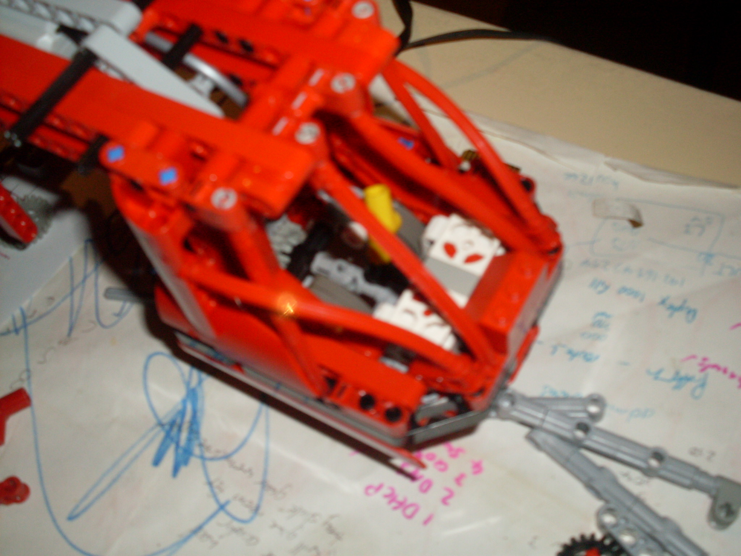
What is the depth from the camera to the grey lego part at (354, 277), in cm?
30.3
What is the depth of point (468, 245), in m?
0.297
